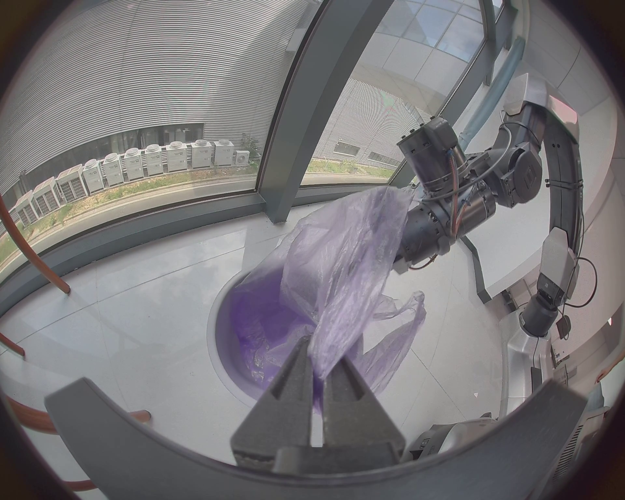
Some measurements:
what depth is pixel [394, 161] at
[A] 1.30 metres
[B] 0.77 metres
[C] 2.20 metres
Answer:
A
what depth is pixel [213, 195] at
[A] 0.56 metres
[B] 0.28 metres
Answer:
A
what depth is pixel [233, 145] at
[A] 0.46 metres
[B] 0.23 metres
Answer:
A
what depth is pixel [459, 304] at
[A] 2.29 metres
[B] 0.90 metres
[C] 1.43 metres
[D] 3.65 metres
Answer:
B
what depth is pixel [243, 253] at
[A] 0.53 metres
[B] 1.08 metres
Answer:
A
